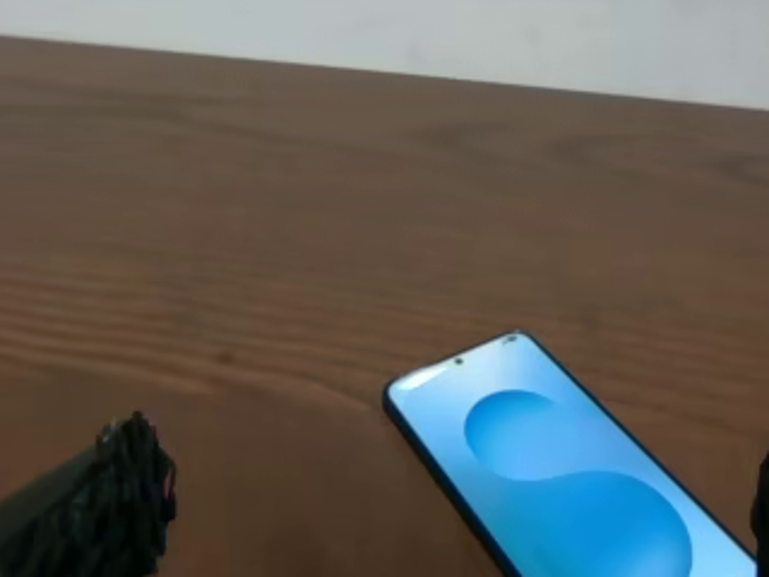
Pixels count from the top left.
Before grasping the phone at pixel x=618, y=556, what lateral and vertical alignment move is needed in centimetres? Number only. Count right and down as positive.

[+5.3, +14.9]

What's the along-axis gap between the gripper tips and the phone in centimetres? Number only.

11.3

